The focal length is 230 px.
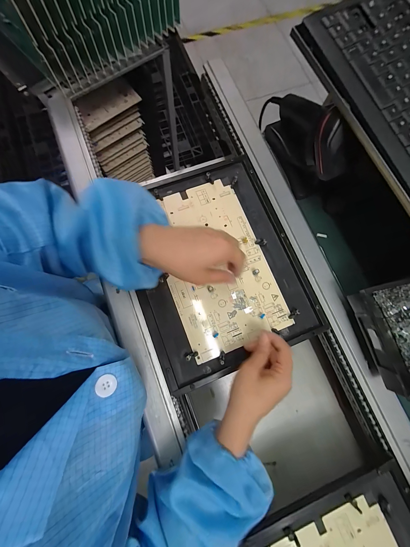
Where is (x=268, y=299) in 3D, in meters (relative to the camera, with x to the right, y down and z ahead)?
(0.109, 0.045, 0.384)

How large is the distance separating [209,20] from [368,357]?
72.74 inches

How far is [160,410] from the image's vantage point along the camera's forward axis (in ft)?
1.097

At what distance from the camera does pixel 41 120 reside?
106.5 centimetres

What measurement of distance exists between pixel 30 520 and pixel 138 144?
0.928 m

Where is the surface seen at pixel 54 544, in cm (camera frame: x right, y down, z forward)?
(-10.5, 18.9, 15.7)

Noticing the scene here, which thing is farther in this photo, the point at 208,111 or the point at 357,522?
the point at 208,111

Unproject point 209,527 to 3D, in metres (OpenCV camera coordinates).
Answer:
(0.004, 0.272, 0.242)

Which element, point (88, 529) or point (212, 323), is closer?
point (88, 529)

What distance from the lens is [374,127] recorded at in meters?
0.271

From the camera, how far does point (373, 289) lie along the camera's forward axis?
0.314 meters

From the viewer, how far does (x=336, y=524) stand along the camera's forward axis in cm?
31.9

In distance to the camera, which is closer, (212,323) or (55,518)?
(55,518)

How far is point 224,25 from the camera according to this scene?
4.380 feet

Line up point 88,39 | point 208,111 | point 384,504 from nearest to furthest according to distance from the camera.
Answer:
1. point 384,504
2. point 88,39
3. point 208,111

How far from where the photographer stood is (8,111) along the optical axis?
1.076 metres

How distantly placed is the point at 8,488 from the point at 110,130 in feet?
2.679

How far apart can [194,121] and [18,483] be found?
1370 mm

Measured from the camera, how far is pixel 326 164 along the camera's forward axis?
32.4cm

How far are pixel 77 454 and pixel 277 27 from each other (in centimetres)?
195.9

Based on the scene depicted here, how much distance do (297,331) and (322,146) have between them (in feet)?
0.921

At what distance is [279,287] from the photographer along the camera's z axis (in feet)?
1.285

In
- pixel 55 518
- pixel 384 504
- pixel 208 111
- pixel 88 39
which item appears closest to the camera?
pixel 55 518
